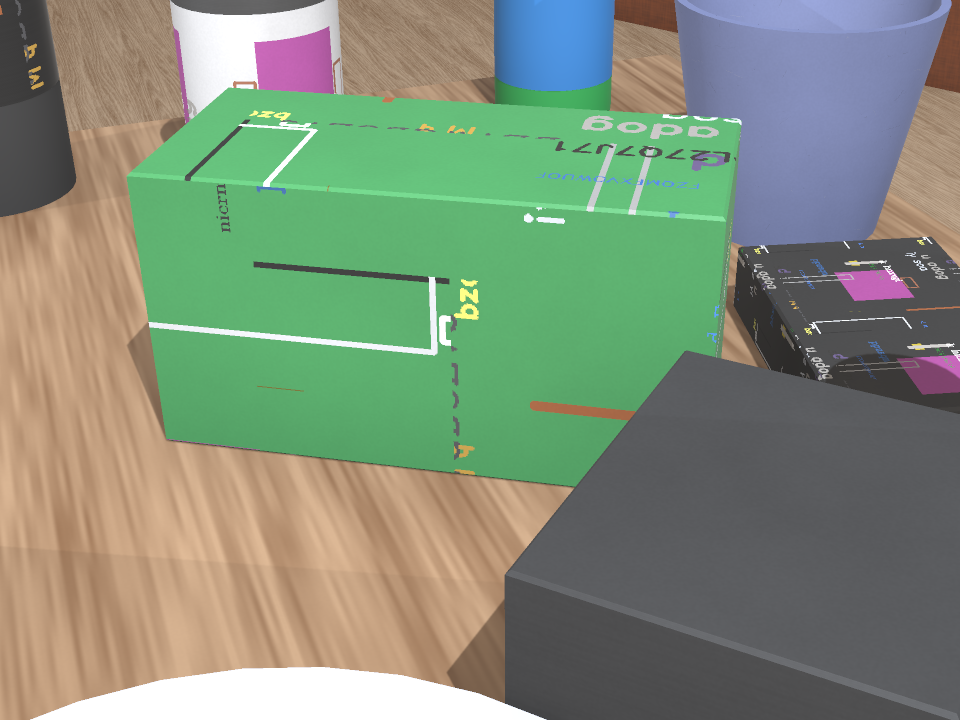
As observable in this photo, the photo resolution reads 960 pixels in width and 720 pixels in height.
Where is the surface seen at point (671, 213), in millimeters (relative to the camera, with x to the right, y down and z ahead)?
(42, -32, 299)

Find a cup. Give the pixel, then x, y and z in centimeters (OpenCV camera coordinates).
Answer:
(810,104), at (10.2, -7.9, 42.0)

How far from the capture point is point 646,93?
0.60m

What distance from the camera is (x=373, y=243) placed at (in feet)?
1.04

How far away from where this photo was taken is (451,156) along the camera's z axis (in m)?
0.33

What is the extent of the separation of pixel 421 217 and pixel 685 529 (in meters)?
0.11

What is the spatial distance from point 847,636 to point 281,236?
6.54 inches

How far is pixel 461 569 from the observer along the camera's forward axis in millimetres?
313

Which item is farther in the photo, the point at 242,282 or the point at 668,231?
the point at 242,282

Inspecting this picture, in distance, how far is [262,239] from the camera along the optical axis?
324 mm

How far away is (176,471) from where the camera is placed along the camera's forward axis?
34.9 cm

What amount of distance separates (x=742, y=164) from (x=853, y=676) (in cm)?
26.1

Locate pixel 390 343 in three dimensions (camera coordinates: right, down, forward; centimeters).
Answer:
(-2.2, -0.4, 33.0)

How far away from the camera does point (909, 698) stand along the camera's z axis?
0.670 ft

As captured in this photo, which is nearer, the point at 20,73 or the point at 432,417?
the point at 432,417

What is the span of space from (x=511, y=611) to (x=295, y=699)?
0.04 m

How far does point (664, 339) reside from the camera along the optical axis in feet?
1.03

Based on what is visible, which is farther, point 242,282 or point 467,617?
point 242,282
